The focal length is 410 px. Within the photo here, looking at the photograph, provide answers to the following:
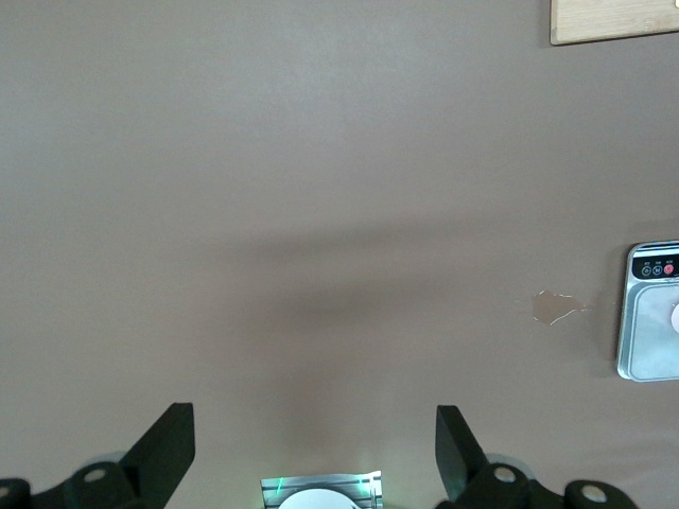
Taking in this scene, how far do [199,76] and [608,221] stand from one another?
56.1 cm

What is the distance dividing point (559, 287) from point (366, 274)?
274 mm

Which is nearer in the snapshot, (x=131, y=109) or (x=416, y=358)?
(x=131, y=109)

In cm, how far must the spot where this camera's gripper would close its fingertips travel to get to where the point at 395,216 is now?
40.9

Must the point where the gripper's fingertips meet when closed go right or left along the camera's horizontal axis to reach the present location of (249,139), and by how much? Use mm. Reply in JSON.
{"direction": "left", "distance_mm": 107}

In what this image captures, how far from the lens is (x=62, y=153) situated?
1.716 ft

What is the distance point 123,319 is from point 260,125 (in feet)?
1.118

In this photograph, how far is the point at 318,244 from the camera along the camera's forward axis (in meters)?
0.558

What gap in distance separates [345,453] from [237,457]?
175mm

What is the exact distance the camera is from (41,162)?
1.728 feet

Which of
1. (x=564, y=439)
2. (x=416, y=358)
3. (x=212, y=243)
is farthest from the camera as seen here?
(x=564, y=439)

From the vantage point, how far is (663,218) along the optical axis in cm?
54.9

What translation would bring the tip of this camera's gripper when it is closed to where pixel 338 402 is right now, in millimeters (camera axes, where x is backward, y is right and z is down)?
(-466, 4, 158)

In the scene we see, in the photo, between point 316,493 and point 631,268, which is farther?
point 316,493

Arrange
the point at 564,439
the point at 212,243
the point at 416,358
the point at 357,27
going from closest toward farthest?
the point at 357,27 < the point at 212,243 < the point at 416,358 < the point at 564,439

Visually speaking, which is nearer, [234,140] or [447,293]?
[234,140]

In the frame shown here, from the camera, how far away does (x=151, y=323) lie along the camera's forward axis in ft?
1.941

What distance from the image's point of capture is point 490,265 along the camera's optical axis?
56.7 cm

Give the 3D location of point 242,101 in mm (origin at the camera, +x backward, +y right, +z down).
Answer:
(-506, -124, -195)

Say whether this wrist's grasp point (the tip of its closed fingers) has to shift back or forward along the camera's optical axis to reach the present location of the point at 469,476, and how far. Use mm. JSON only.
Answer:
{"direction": "back", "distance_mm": 52}

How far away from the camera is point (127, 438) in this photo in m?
0.649

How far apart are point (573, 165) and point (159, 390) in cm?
66.9

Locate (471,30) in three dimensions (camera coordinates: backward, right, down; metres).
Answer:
(-0.484, 0.153, -0.272)

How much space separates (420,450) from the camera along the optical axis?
656 millimetres

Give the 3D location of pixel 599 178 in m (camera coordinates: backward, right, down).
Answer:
(-0.534, 0.337, -0.105)

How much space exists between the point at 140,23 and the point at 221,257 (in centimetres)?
29.6

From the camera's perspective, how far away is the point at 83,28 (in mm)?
482
